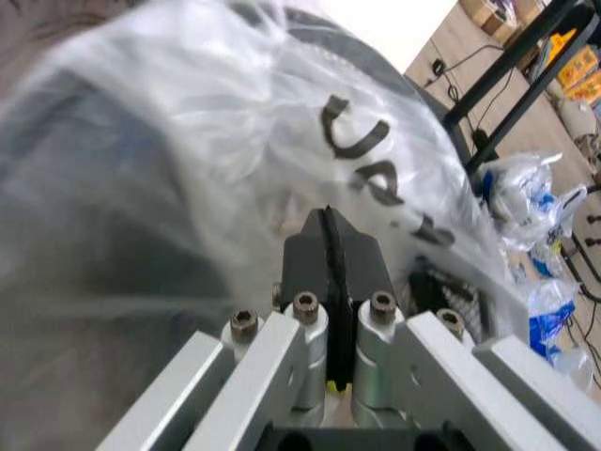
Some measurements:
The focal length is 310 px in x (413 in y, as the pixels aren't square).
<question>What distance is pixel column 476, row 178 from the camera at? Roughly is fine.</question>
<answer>1.31 metres</answer>
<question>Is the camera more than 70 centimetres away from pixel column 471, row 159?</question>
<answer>Yes</answer>
